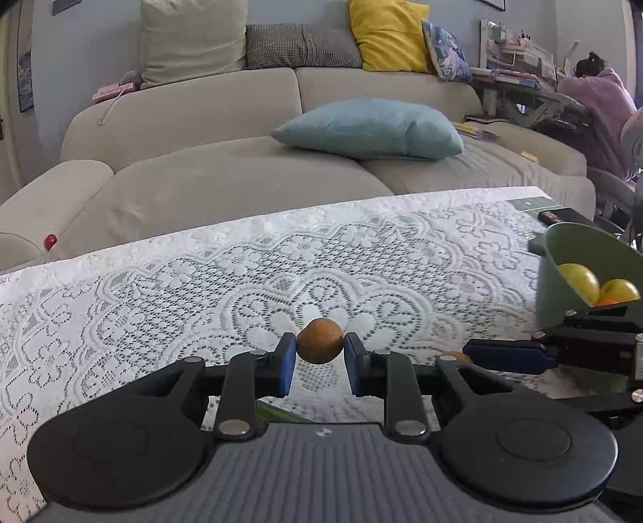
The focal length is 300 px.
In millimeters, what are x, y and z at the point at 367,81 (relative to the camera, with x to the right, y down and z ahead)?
(185, -780, 1063)

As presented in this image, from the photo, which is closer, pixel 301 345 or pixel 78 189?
pixel 301 345

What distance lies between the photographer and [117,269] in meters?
0.322

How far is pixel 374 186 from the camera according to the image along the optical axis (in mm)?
564

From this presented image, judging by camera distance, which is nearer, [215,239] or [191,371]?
[191,371]

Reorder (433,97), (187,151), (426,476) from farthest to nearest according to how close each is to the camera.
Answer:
(433,97) → (187,151) → (426,476)

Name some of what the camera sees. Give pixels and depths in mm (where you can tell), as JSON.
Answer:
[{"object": "small brown fruit", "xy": [320, 341], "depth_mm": 148}, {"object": "lace tablecloth", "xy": [281, 274]}, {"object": "blue cushion", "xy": [370, 129], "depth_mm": 622}, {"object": "beige sofa", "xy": [241, 173], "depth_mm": 573}]

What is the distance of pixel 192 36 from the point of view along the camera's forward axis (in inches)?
31.85

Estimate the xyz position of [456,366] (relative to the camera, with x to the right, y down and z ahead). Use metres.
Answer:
(0.045, 0.033, 0.090)

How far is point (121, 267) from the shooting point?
0.326m

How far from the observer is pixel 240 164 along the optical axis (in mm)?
609

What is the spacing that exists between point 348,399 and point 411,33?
4.933 feet

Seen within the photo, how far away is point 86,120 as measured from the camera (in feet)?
2.525

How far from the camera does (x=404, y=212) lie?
1.416 feet

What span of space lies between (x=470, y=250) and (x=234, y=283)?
28.4cm

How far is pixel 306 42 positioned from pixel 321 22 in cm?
19.9

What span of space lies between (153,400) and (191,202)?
0.485 meters

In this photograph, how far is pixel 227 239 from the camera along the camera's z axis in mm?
374
